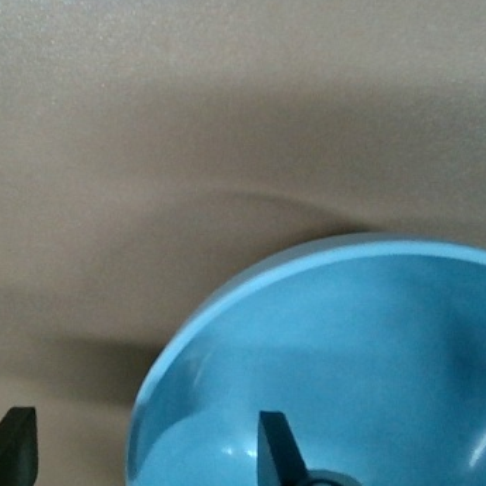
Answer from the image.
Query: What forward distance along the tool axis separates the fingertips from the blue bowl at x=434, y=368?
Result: 2.5 centimeters.
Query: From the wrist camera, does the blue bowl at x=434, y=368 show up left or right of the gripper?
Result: Right.
